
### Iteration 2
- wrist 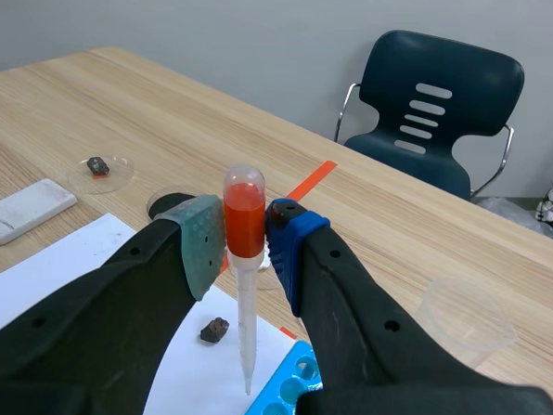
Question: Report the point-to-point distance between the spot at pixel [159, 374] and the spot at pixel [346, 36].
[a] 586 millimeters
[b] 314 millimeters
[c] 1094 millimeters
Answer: c


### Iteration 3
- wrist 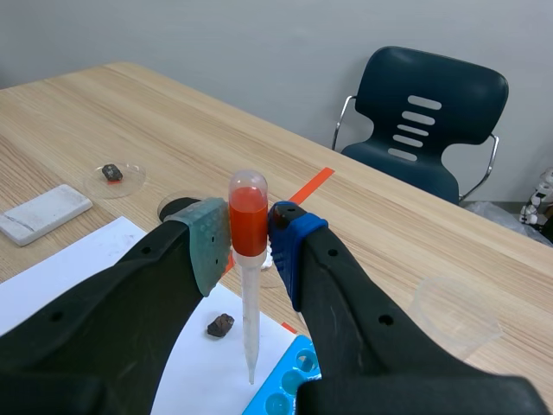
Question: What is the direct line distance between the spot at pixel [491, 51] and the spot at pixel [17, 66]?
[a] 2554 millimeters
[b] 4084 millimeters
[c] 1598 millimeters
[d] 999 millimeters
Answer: c

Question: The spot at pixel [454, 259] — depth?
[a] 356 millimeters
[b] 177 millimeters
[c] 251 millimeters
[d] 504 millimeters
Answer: d

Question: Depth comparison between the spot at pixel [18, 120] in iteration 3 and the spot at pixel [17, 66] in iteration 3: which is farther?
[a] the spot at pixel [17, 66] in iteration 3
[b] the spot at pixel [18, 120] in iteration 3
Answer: a

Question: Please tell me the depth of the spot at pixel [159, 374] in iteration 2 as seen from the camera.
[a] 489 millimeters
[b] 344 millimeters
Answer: b

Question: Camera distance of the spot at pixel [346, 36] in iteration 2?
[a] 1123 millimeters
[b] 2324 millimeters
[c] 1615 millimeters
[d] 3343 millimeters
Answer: a

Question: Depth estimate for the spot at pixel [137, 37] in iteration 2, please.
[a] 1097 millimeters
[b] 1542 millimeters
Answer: a

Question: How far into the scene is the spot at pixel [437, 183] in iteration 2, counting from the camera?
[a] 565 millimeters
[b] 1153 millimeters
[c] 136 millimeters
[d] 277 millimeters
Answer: b

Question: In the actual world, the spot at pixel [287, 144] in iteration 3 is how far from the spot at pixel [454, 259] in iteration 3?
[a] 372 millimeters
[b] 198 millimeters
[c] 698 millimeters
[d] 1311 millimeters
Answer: a

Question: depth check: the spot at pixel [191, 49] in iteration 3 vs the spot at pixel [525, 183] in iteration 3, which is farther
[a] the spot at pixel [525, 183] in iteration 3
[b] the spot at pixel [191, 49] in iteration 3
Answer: a

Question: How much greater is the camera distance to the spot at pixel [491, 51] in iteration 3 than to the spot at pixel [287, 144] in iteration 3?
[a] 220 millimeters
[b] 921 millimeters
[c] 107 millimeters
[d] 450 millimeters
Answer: d

